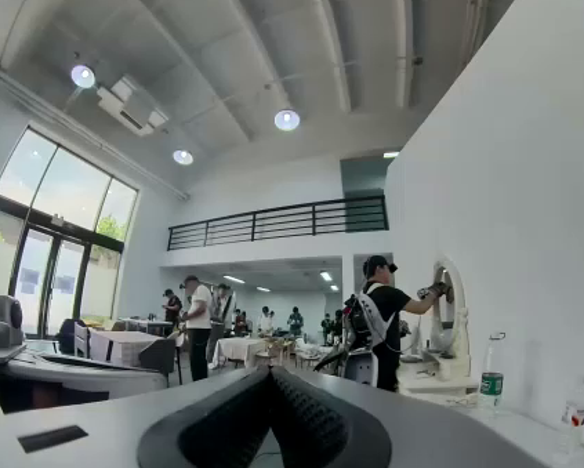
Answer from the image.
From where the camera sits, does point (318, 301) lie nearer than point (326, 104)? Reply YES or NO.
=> NO
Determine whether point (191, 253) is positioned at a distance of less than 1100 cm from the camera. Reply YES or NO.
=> YES
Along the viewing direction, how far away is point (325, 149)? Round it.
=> 484 cm
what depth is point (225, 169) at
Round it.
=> 563 cm
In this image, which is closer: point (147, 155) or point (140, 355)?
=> point (140, 355)
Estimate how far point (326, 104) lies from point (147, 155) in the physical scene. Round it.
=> 456 cm
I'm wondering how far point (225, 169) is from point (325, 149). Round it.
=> 270 cm
